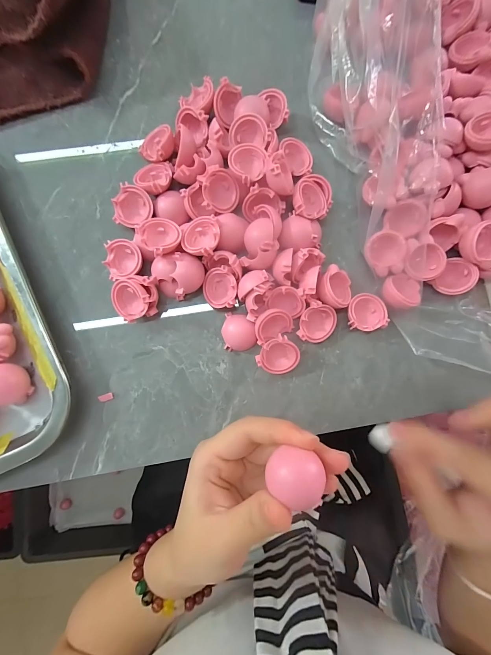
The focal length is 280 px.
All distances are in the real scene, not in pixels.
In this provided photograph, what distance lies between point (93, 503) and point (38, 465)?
38.29 inches

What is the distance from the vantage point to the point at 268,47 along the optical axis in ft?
0.819

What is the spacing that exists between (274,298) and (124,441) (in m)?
0.159

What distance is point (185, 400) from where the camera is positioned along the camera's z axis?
22.1 centimetres

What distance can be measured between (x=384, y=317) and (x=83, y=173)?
0.266 meters

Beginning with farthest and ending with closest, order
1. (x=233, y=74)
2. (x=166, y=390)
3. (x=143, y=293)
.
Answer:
(x=233, y=74) → (x=166, y=390) → (x=143, y=293)

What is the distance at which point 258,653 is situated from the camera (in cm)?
18.2

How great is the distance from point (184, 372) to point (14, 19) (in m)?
0.276

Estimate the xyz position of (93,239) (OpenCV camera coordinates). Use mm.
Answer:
(-123, -71, 228)

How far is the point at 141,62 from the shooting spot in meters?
0.240

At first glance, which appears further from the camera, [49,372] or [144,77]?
[144,77]

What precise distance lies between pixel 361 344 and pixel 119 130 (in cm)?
26.6

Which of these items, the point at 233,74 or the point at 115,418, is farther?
the point at 233,74

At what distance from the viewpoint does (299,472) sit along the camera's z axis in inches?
5.43

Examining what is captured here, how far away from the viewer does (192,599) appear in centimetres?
20.8

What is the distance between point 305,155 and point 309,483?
0.234m

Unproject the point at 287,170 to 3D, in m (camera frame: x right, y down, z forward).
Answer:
(0.032, -0.120, 0.216)

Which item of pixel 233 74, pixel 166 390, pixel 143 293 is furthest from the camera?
pixel 233 74

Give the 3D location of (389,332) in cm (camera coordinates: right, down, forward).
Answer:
(11.6, 0.4, 22.8)

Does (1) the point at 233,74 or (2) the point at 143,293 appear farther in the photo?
(1) the point at 233,74

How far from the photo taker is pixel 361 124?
0.673ft

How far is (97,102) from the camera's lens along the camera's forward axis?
0.778 ft

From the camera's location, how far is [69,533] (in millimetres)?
896
